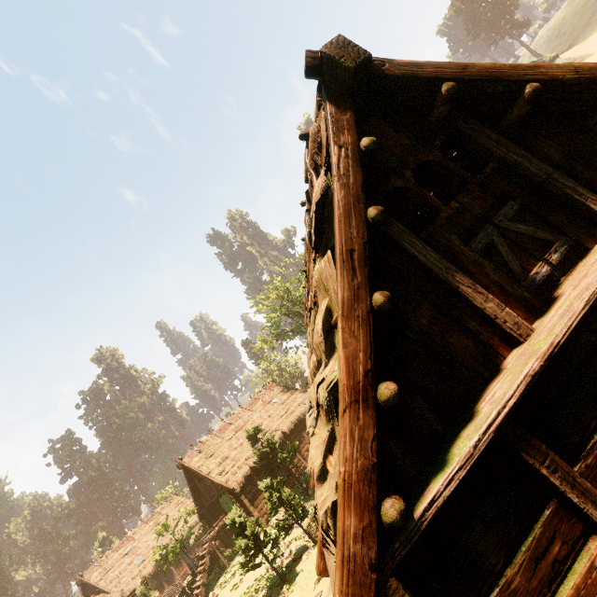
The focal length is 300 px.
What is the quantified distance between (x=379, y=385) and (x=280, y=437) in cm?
2554

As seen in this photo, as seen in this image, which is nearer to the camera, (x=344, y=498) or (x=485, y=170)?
(x=344, y=498)

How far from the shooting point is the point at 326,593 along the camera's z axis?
968 centimetres

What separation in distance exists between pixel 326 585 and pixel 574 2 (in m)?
108

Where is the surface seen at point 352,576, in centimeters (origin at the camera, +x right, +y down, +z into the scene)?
(41, 213, 229)

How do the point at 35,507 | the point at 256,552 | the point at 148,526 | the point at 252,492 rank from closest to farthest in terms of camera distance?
the point at 256,552
the point at 252,492
the point at 148,526
the point at 35,507

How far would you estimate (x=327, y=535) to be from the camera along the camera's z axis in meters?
2.82

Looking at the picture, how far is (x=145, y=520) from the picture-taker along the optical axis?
3684 cm

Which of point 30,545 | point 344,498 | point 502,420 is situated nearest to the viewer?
point 344,498

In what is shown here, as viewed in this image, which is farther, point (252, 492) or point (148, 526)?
point (148, 526)

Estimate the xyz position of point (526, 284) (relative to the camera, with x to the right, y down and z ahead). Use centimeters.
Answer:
(276, -16, 361)

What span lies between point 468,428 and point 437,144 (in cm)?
371

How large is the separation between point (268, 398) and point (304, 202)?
27.5 metres

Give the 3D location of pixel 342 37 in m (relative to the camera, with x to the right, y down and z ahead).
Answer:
(0.55, -3.26, 3.73)

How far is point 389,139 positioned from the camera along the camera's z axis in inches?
171

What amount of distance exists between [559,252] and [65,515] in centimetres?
8830

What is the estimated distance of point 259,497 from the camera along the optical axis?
72.4 ft

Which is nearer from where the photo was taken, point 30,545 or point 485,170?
point 485,170

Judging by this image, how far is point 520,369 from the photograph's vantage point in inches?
113

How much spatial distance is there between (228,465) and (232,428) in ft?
14.0

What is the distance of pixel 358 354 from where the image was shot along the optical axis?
2.82m

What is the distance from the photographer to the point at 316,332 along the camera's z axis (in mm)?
3598

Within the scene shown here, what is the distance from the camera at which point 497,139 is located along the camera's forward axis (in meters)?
4.12
